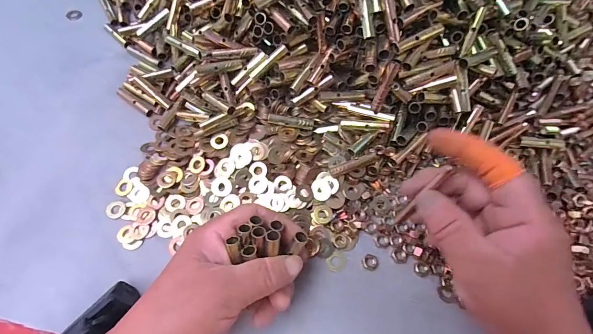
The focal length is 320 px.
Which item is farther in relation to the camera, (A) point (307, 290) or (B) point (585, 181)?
(B) point (585, 181)

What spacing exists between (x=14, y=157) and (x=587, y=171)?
0.532 metres

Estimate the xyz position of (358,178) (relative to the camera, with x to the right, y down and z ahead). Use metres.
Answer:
(0.056, 0.011, 0.290)

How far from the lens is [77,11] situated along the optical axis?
0.386 meters

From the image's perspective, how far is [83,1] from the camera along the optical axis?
399mm

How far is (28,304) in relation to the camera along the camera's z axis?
24.5cm

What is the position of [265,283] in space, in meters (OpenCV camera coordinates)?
(-0.019, 0.072, 0.199)

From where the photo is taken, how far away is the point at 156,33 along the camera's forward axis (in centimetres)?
36.0

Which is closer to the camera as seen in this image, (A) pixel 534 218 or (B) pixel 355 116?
(A) pixel 534 218

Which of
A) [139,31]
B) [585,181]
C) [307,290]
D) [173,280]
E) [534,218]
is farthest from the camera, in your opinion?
[139,31]

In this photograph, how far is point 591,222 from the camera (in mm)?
271

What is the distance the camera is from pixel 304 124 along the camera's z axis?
0.301 m

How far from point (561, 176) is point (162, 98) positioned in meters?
0.392

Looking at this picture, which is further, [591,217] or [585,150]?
[585,150]

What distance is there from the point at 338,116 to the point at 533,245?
18.4 cm

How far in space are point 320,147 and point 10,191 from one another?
27.0cm

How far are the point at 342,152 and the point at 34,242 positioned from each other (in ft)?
0.880

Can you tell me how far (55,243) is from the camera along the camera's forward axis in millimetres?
262

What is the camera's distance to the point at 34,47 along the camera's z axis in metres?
0.359

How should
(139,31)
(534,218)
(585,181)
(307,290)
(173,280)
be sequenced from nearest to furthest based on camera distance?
(534,218) < (173,280) < (307,290) < (585,181) < (139,31)

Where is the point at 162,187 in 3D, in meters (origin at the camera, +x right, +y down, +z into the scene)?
(-0.122, 0.019, 0.290)

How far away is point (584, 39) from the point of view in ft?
1.183

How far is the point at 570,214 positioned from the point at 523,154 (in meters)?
0.066
